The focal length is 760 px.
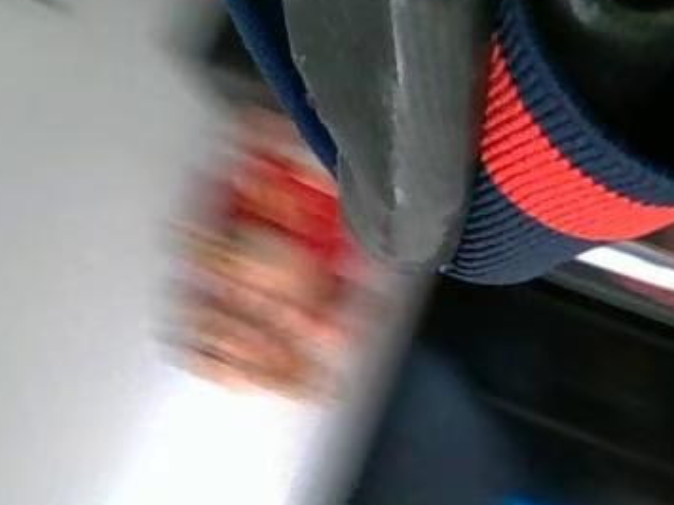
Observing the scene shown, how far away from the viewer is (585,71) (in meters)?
0.08

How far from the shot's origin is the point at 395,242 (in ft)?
0.26

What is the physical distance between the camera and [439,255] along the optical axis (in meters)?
0.08

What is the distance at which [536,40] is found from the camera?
0.278 feet

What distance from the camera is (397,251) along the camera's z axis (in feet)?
0.27
